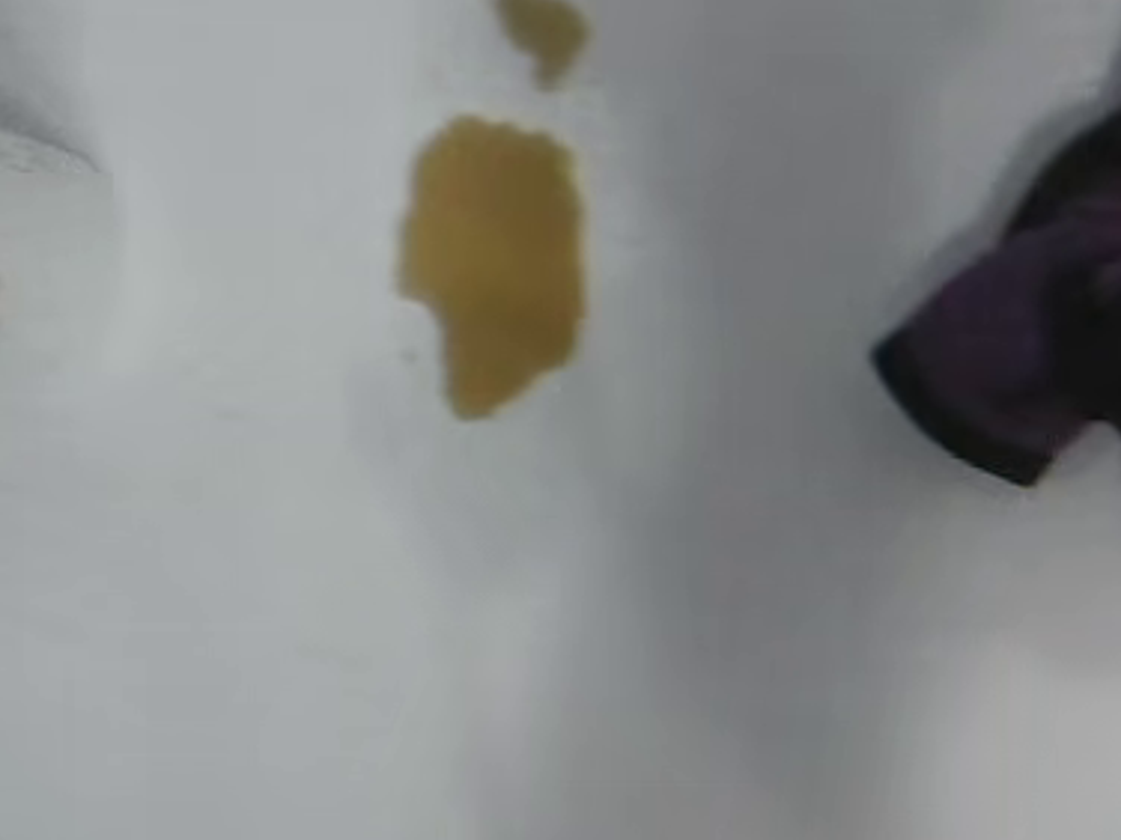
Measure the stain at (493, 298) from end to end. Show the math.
Physical size ≈ 6.2 cm
Opposite edges: (487, 119), (497, 411)
Size in pixels = √((497 − 487)² + (411 − 119)²) = 292 px
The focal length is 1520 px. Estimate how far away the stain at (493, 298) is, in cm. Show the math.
Distance from the camera = focal length × physical size / size in pixels = 1520 × 6.2 / 292 = 32.3 cm
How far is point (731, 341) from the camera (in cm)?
30.4
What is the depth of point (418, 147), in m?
0.335
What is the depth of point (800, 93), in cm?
29.6
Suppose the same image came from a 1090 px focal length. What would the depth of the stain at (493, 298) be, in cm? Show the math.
Distance from the camera = focal length × physical size / size in pixels = 1090 × 6.2 / 292 = 23.1 cm
